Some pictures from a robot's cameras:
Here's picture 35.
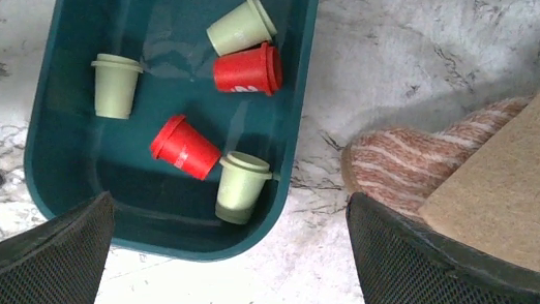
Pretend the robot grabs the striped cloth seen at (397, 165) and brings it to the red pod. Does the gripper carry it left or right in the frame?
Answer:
left
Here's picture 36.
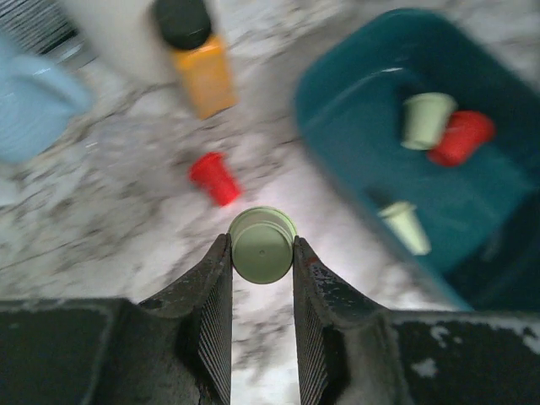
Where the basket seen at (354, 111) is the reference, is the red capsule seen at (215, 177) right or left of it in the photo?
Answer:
left
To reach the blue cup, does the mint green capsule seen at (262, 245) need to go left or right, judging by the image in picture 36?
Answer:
left
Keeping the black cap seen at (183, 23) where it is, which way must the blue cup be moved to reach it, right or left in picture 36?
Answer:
right
